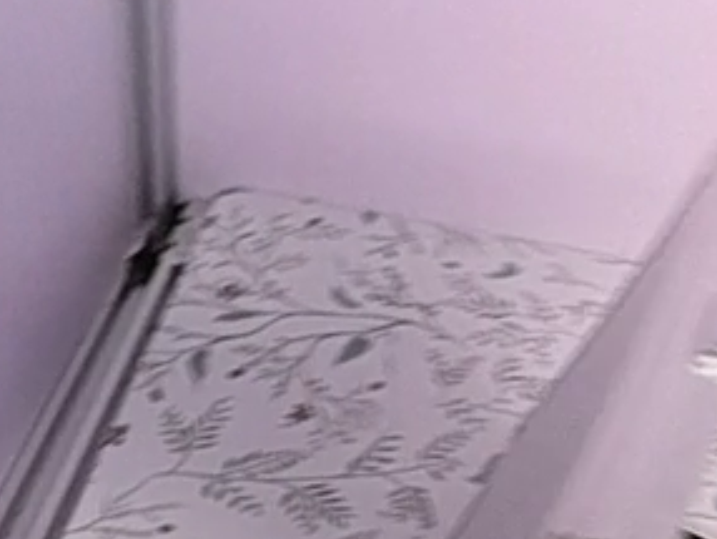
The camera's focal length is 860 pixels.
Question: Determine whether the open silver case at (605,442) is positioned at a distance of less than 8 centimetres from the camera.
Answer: no

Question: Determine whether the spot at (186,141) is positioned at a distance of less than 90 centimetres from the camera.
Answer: yes

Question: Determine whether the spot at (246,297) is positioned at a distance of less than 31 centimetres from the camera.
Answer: no

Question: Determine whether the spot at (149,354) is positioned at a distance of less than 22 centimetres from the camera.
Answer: no

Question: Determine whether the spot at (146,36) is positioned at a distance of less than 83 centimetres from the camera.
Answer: yes

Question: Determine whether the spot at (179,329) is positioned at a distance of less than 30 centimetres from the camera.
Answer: no

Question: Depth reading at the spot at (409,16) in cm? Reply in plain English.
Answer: From the lens, the spot at (409,16) is about 52.5 centimetres away.

